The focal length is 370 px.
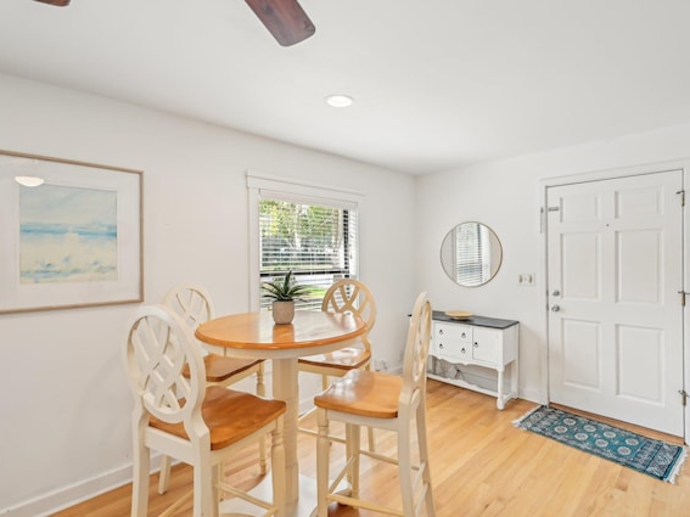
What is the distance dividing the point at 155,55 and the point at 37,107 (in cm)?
81

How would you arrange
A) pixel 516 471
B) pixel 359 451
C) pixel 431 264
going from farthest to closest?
1. pixel 431 264
2. pixel 516 471
3. pixel 359 451

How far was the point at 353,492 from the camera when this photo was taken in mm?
2012

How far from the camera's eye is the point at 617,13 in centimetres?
148

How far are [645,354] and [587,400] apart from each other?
24.1 inches

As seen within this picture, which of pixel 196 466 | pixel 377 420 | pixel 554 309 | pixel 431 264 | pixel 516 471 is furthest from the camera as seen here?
pixel 431 264

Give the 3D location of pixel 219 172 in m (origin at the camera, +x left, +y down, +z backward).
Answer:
(0.93, -0.64, -2.70)

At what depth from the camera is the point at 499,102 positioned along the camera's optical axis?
232cm

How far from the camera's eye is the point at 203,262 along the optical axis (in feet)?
8.57

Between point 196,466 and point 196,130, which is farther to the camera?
point 196,130

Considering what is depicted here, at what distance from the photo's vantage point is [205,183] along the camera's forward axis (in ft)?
8.60

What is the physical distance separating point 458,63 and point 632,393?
292cm

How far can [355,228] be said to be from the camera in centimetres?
370

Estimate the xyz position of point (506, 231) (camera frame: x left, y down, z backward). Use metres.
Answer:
(-1.60, -0.26, -3.63)

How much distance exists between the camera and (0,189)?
185cm

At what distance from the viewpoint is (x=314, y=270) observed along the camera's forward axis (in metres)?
3.37

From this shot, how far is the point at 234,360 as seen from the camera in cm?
217

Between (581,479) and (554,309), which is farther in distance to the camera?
(554,309)

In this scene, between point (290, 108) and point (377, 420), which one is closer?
point (377, 420)

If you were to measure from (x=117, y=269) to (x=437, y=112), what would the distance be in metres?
2.28

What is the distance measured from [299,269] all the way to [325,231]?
47 cm

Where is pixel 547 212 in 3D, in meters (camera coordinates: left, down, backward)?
(-1.85, -0.42, -3.38)

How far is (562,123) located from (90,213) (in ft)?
10.5
